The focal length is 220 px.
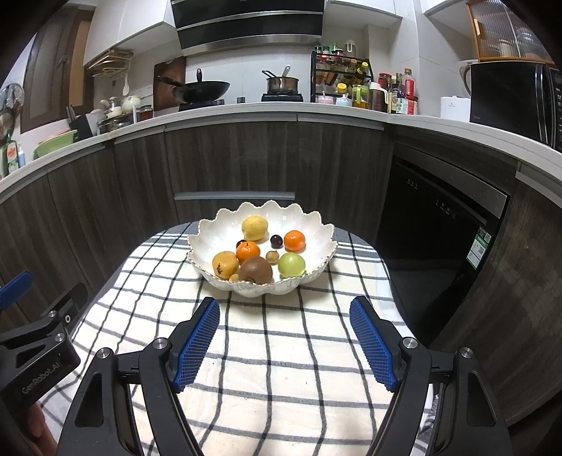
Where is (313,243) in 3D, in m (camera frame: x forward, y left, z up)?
(0.455, -0.061, -0.005)

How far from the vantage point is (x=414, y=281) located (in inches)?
24.63

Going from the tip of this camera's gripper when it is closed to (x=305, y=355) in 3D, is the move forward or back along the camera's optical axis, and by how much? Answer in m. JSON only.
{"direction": "forward", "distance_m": 0.137}

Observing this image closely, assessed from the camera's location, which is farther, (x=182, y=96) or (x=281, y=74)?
(x=281, y=74)

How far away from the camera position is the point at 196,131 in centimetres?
78.5

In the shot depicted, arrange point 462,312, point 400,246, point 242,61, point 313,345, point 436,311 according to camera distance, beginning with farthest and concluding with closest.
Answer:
point 242,61, point 400,246, point 436,311, point 462,312, point 313,345

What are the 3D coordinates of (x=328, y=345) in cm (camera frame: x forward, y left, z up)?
(27.9, -6.2, -14.8)

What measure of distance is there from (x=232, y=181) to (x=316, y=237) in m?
0.60

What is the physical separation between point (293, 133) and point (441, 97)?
2.313 feet

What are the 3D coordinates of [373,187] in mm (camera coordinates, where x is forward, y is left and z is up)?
(884, -397, 241)

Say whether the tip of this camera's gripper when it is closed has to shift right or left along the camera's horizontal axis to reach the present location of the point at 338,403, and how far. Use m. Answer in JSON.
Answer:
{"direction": "right", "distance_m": 0.065}

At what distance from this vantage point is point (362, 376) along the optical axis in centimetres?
23.1

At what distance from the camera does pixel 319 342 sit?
0.28m

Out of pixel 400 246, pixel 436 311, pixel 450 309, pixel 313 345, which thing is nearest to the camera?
pixel 313 345

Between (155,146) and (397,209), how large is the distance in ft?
3.59

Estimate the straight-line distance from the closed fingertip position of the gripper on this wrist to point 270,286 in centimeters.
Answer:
17.9

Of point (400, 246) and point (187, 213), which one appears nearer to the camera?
point (400, 246)

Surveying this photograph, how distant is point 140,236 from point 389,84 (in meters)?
1.65

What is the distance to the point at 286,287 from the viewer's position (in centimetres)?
31.0

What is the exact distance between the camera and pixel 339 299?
0.36 m

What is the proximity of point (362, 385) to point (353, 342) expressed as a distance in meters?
0.07

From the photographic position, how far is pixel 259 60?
3.341 feet

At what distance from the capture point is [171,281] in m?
0.38

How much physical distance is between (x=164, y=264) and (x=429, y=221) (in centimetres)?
70.9

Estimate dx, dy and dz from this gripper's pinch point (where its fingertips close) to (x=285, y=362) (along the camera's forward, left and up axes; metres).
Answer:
(0.128, 0.000, -0.125)

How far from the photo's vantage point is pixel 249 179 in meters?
0.90
